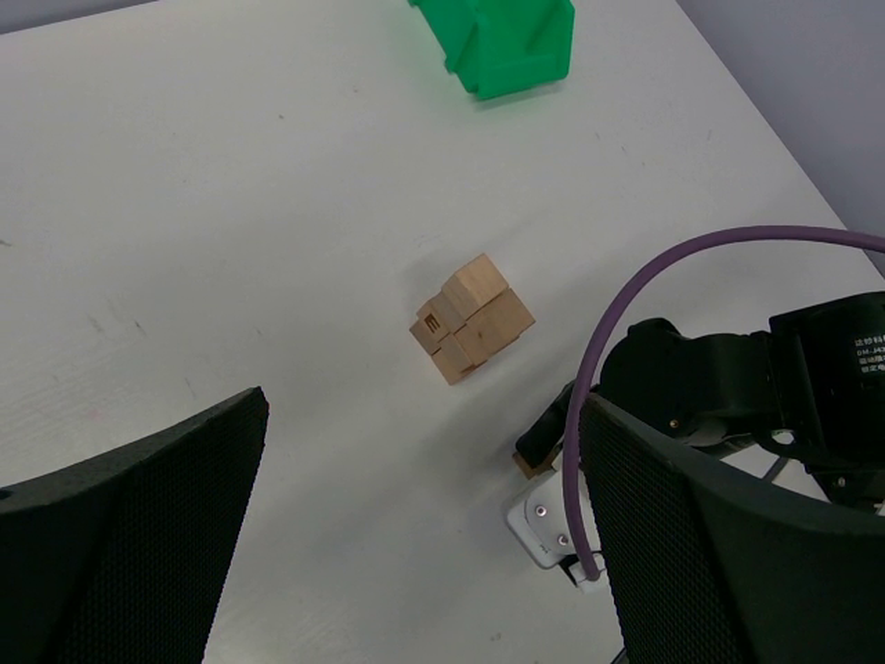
the tan wood block located at (477,282) physical width: 38 mm
nearer item, the green plastic bin located at (523,28) vs the tan wood block located at (477,282): the tan wood block
real distance the green plastic bin located at (523,28) to the tan wood block located at (477,282): 387 mm
